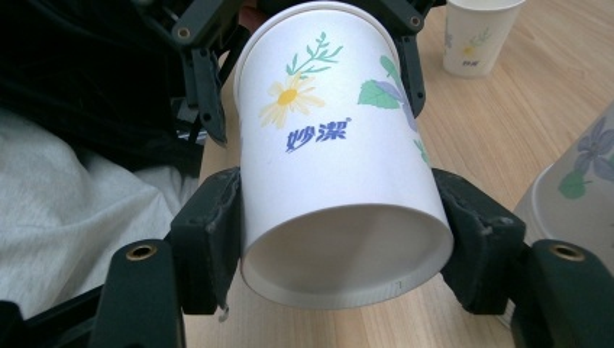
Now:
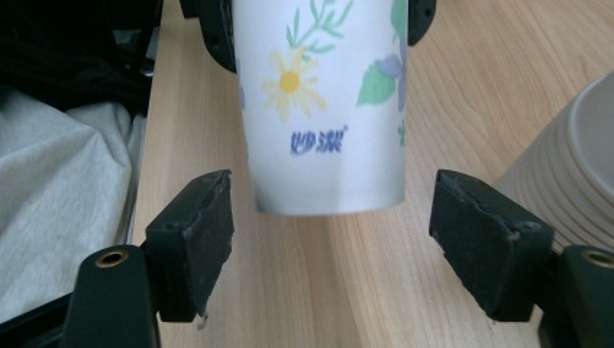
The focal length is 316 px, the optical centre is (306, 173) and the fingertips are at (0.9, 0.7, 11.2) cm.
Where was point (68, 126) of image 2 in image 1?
[138, 187]
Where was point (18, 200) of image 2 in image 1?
[101, 247]
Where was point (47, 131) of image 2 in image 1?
[121, 189]
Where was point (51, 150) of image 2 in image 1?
[128, 207]
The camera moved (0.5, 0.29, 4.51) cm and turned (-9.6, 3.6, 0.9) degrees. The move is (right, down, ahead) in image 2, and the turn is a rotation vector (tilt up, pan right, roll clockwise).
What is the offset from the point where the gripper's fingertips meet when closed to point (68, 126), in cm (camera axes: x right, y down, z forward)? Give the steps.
Match in image 1: (138, 187)
Lens distortion: small
With the camera's turn undone = (138, 187) rotated by (9.6, -3.6, -0.9) degrees = (110, 136)
Shift in x = 110 - 68 = 42 px
Pixels from centre = 110 - 306 = -196 px
Depth = (focal length · move right - pixels from centre · move ahead) / shift = (316 · 0.5 - (-196) · 4.51) / 42 = (158 - (-883.96)) / 42 = 1041.96 / 42 = 24.8 cm
Right of the camera ≈ -18.9 cm
Down from the camera ≈ -3.7 cm
From the fingertips = (right, down, depth) - fingertips = (-18.9, -3.7, 24.8) - (0.9, 0.7, 11.2) = (-19.8, -4.4, 13.6) cm
Would closing now pinch that exact spot? no
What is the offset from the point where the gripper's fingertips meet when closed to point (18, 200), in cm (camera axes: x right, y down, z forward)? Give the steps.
Match in image 1: (101, 247)
Lens distortion: small
With the camera's turn undone = (101, 247) rotated by (9.6, -3.6, -0.9) degrees = (78, 198)
Shift in x = 78 - 18 = 60 px
Pixels from centre = 78 - 306 = -228 px
Depth = (focal length · move right - pixels from centre · move ahead) / shift = (316 · 0.5 - (-228) · 4.51) / 60 = (158 - (-1028.28)) / 60 = 1186.28 / 60 = 19.8 cm
Right of the camera ≈ -18.3 cm
Down from the camera ≈ 1.7 cm
From the fingertips = (right, down, depth) - fingertips = (-18.3, 1.7, 19.8) - (0.9, 0.7, 11.2) = (-19.2, 1.0, 8.6) cm
Would closing now pinch that exact spot? no
